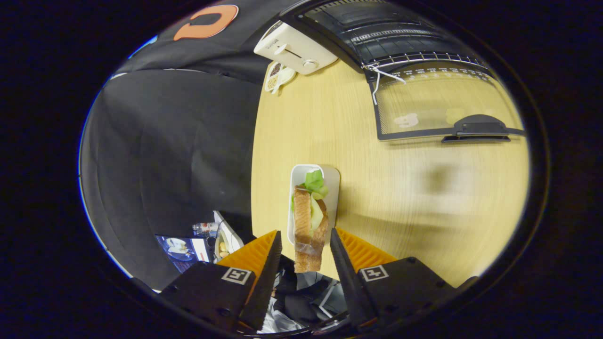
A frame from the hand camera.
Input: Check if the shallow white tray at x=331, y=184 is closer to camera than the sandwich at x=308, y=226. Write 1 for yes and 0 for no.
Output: 0
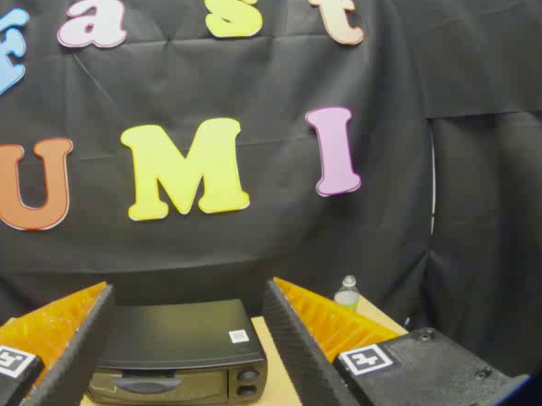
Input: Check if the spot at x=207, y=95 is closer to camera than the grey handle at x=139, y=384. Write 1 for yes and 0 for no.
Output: 0
